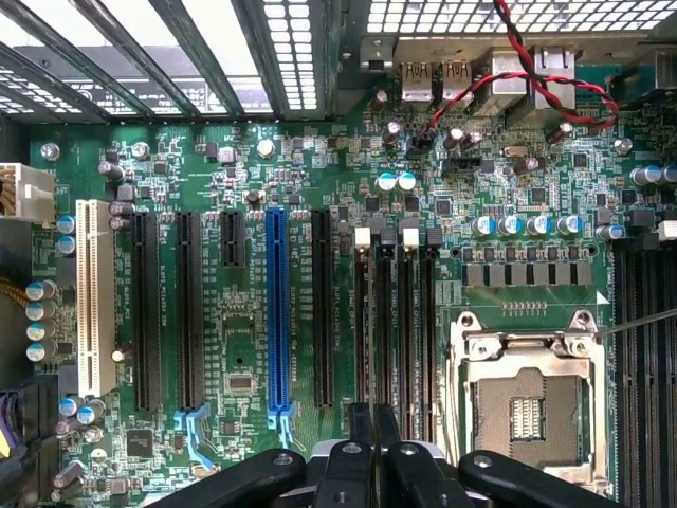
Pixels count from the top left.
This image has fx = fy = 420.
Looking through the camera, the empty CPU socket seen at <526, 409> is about 7.6 in away.
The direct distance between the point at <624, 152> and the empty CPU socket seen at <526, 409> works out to 5.2 in.
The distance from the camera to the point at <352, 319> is 7.7 in.
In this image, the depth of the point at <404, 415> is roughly 7.6 in.
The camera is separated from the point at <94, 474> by 7.6 in.
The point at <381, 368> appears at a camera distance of 7.6 in.
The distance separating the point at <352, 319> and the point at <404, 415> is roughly 2.0 in.
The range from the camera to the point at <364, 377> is 7.6 in.
